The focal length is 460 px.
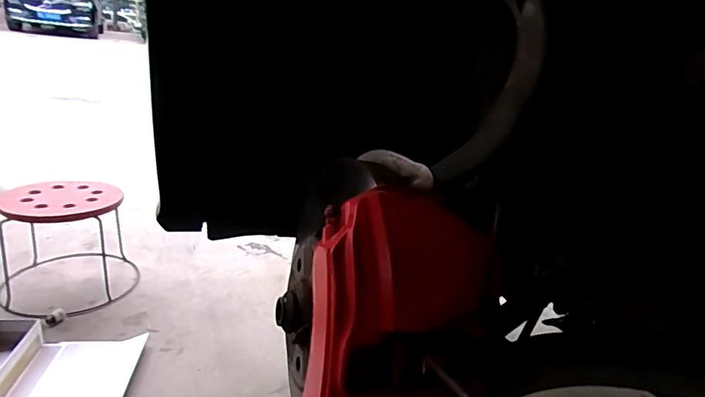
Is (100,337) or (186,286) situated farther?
(186,286)

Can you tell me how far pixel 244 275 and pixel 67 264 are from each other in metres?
0.59

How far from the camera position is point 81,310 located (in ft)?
4.26

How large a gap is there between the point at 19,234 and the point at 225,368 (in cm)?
91.1

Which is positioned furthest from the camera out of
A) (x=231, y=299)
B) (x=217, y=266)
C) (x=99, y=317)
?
(x=217, y=266)

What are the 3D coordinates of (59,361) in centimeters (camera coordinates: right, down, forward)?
(-70.7, 39.2, 109.4)

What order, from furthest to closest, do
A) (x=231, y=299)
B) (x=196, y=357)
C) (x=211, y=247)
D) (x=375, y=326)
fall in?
(x=211, y=247), (x=231, y=299), (x=196, y=357), (x=375, y=326)

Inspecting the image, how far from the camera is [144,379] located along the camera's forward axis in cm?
106.3

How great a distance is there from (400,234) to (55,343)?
1160mm

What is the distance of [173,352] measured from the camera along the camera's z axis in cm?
117.7

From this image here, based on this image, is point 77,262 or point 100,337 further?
point 77,262

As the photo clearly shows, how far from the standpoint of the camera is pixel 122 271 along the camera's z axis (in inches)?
60.34

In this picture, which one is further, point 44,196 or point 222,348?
point 44,196

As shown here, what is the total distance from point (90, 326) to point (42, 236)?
655 millimetres

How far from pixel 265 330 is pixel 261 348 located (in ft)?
0.34

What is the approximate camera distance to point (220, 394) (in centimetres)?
104.9

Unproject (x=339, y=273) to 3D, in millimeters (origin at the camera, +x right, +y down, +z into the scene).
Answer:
(-10, 55, 331)

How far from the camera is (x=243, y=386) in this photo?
1080 mm

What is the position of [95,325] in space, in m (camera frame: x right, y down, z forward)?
(-0.687, 0.340, 1.214)

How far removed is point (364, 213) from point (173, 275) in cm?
133.7

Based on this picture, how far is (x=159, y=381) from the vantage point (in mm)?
1070

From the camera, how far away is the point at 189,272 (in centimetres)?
153.2

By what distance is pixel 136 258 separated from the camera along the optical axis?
1.57 meters
